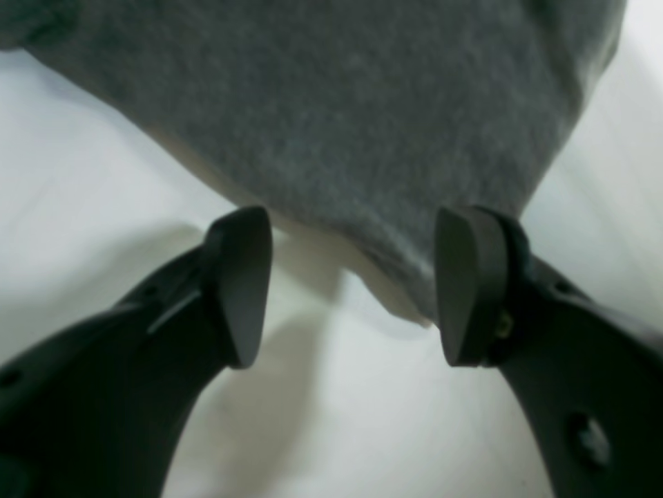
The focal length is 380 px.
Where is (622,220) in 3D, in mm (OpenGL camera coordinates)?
(152, 15, -183)

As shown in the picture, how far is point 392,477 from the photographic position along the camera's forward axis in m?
0.148

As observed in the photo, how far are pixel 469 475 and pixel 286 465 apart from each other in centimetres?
7.8

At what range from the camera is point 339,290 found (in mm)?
151

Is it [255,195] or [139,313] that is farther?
[255,195]

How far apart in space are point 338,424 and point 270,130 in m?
0.119

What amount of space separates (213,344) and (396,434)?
0.320 ft

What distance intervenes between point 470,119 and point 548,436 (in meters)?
0.140

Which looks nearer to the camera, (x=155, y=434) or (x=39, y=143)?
(x=155, y=434)

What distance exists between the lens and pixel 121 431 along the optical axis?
0.066 metres

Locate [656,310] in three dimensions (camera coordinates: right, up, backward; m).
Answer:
(0.172, -0.032, -0.182)

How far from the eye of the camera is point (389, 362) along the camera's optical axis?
0.500 feet

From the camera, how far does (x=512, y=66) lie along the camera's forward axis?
0.173 m

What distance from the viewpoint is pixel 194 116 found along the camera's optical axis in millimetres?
148

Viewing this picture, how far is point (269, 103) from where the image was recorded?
0.509ft

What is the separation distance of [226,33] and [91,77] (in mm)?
52

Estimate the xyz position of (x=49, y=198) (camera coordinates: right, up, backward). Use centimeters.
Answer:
(-9.7, 1.7, -13.7)

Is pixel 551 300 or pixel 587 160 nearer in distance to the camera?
pixel 551 300

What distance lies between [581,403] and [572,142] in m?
0.163

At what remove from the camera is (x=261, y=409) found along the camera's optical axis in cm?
14.3

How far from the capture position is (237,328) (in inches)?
3.58
